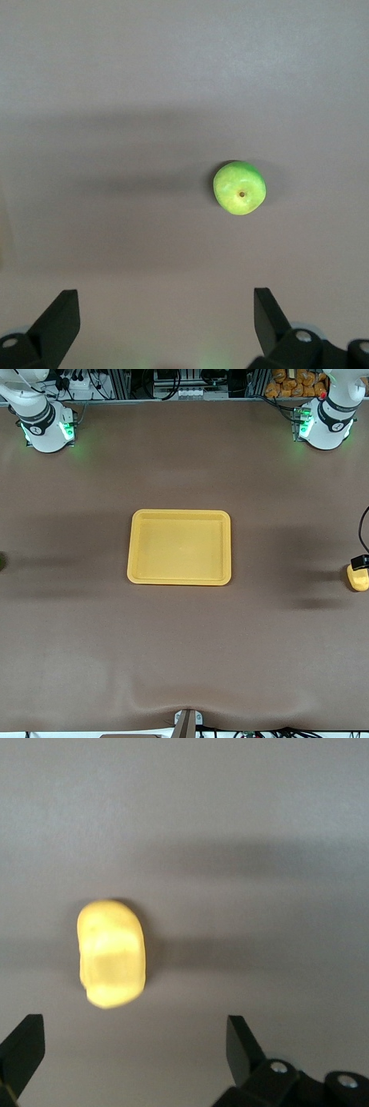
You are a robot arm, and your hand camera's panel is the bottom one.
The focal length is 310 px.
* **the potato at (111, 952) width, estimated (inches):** 2
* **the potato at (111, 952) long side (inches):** 3
